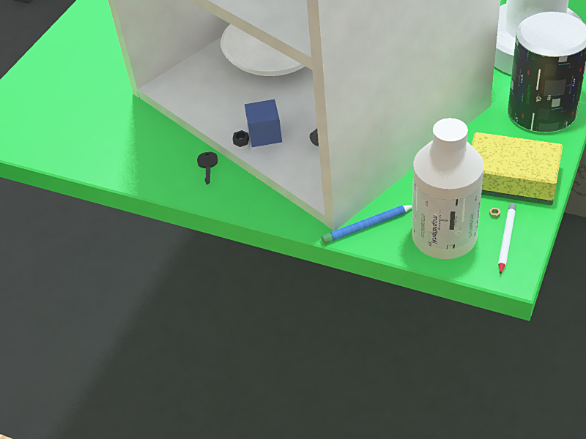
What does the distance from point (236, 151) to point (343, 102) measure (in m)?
0.208

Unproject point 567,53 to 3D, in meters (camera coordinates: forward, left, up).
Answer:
(0.930, -0.273, 0.165)

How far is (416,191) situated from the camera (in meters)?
0.863

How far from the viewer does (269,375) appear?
1554 mm

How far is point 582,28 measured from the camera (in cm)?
95.1

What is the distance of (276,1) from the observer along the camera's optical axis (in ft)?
2.802

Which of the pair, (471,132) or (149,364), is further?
(149,364)

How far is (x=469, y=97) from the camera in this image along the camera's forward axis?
1.000 metres

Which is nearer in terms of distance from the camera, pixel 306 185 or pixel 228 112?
pixel 306 185

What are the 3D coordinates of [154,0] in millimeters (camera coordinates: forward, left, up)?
(1049, 155, 246)

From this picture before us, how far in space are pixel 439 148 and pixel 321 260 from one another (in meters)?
0.186

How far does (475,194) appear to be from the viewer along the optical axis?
85.0 centimetres

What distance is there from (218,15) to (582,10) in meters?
0.519

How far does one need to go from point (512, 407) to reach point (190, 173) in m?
0.738

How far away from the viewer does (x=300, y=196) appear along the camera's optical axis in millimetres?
957

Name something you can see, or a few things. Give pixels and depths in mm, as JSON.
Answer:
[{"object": "pen", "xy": [365, 224], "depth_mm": 930}]

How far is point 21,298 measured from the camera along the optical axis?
171.3 cm

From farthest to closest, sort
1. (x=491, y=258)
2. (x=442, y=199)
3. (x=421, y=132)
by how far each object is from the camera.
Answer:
(x=421, y=132) → (x=491, y=258) → (x=442, y=199)
